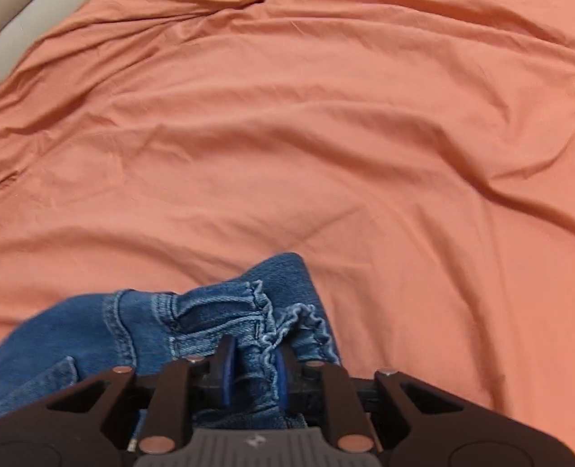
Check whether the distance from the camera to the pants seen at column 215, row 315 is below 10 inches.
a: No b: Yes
b
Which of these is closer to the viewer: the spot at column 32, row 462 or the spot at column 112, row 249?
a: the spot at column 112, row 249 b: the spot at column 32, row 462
b
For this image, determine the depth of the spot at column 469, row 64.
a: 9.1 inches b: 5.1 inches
a
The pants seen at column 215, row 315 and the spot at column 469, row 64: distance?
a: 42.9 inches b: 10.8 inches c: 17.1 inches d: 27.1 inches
b
